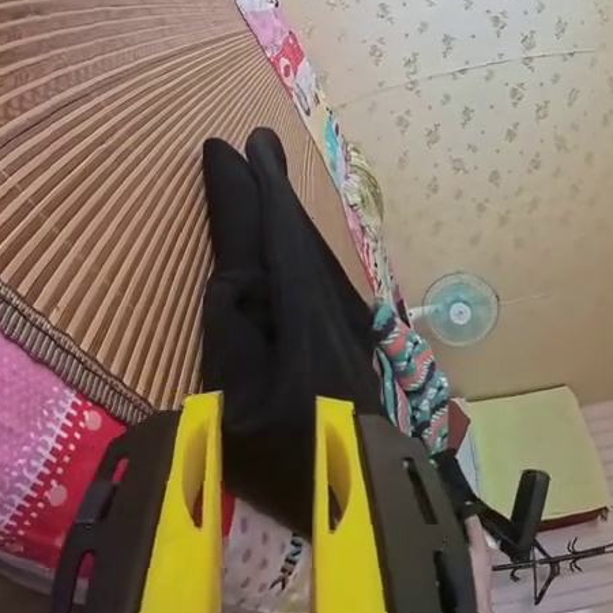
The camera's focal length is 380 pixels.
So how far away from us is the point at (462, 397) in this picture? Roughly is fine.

About 3.2 m.

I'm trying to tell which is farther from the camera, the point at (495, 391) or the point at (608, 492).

The point at (495, 391).

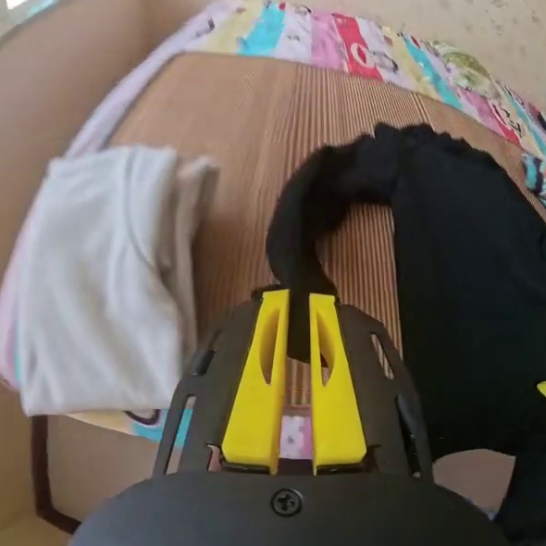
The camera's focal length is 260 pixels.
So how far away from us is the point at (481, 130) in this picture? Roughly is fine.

About 0.7 m.

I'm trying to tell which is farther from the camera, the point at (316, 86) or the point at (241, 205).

The point at (316, 86).

